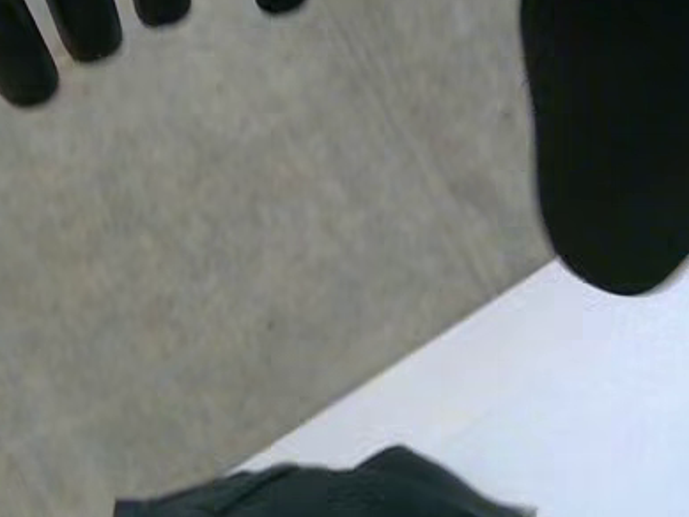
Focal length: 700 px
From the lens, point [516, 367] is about 57.1 centimeters away.
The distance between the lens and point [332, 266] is 67.8 centimeters.
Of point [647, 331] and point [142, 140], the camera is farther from point [142, 140].
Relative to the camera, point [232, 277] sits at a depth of 65.5 centimeters.
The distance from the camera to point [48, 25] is 58.4 centimeters.
